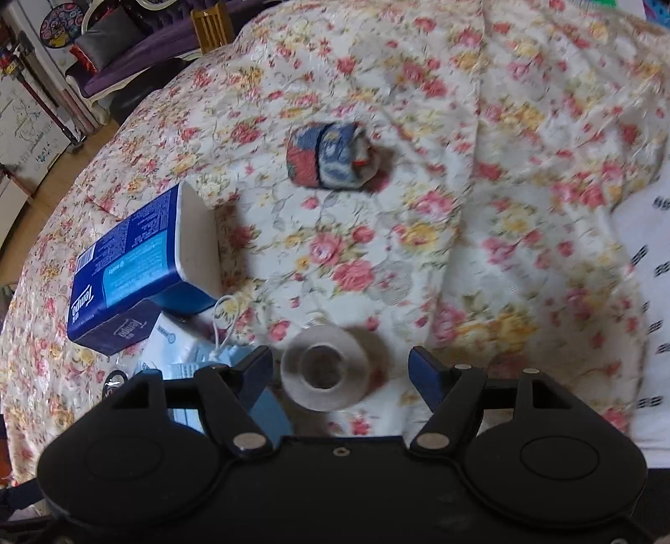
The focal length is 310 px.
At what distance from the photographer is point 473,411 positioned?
0.221 feet

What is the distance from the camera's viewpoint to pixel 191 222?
0.707ft

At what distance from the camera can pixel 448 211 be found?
0.210m

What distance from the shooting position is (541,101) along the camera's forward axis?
9.55 inches

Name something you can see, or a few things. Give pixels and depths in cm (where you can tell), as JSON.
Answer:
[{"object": "white tape roll", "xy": [324, 368]}, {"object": "bedspread", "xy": [523, 209], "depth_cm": 20.7}, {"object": "white patterned sheet", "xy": [645, 293]}, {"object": "purple sofa", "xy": [138, 45], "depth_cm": 104.2}]

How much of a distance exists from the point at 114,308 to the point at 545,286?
0.992ft

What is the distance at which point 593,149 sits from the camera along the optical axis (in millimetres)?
219

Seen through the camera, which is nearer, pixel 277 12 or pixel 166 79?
pixel 277 12

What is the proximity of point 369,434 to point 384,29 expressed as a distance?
1.326 ft

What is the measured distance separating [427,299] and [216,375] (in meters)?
0.135

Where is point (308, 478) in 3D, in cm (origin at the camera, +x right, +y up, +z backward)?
(-0.6, -3.6, -4.7)

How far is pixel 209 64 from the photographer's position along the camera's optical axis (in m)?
0.531

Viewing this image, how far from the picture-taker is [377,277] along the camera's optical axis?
0.201 meters

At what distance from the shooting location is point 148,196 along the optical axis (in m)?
0.315

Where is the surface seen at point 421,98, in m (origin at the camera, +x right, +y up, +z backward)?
(0.085, 0.196, -0.295)

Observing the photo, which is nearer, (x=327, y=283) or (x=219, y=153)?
(x=327, y=283)

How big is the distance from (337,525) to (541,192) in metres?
0.266

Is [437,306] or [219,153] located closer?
[437,306]
